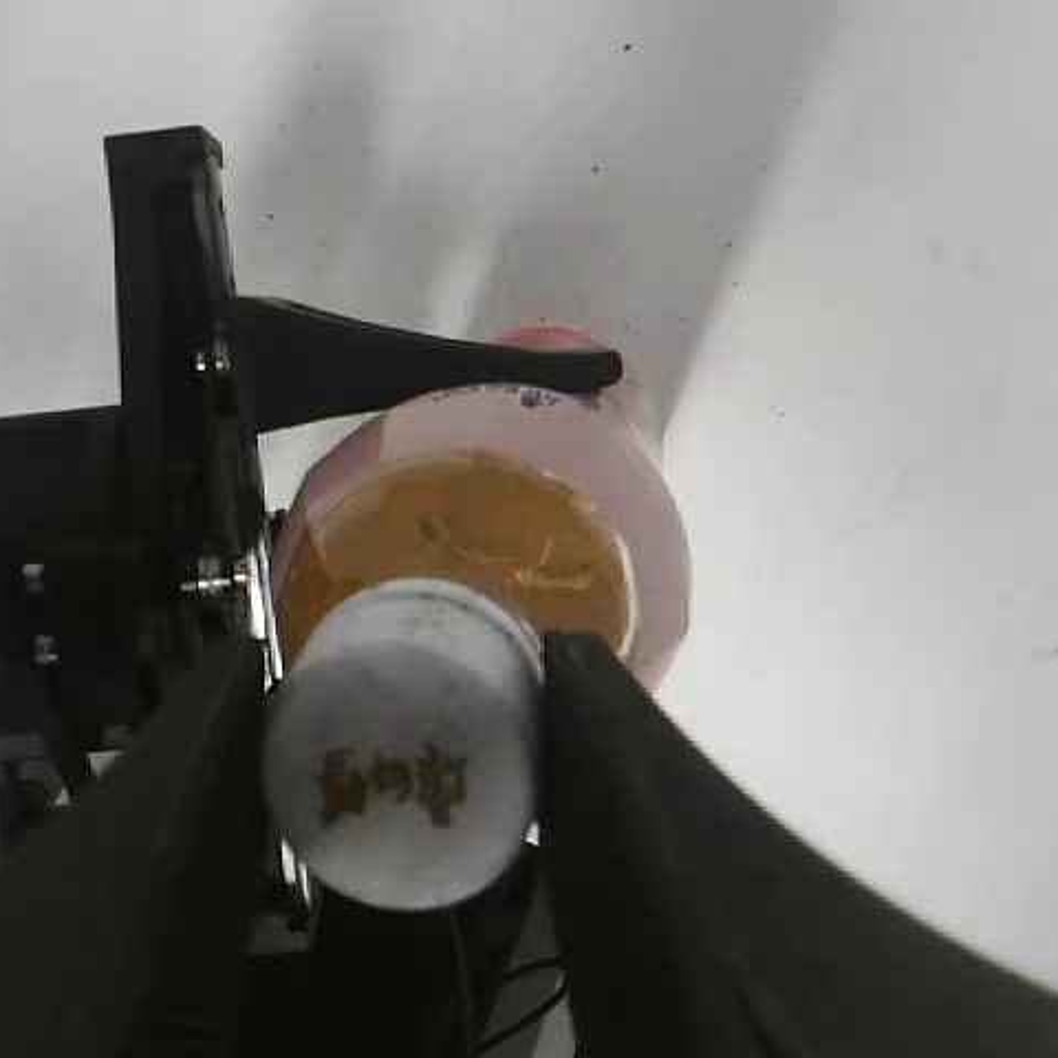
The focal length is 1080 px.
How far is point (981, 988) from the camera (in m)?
0.060
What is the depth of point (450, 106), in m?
0.297
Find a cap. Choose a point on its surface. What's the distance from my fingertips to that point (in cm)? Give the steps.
Where the fingertips would meet: pixel (409, 715), depth: about 12.1 cm
Cap: pixel (404, 761), depth: about 9.9 cm
Forward = object depth - fingertip depth = 9.9 - 12.1 = -2.2 cm
Right of the fingertips: about 0.0 cm
Down from the fingertips: about 0.0 cm
Total distance = sqrt(forward^2 + right^2 + down^2) = sqrt((-2.2)^2 + 0.0^2 + 0.0^2) = 2.2 cm
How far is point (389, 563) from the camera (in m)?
0.137
